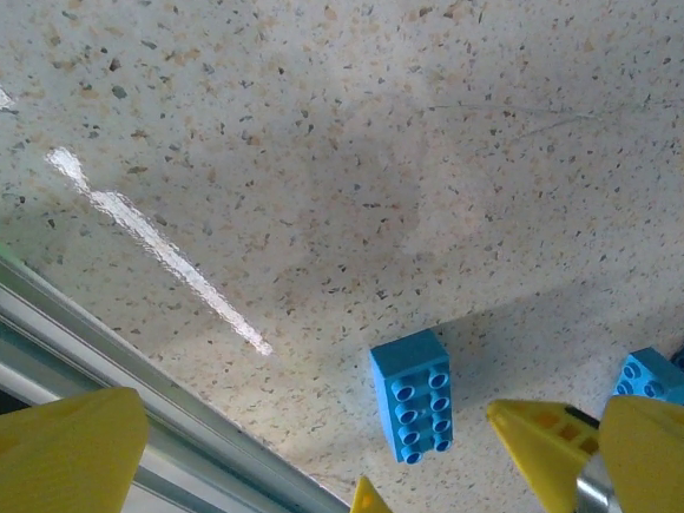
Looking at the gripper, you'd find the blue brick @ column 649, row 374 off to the right in this shot.
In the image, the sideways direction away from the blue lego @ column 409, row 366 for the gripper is left.
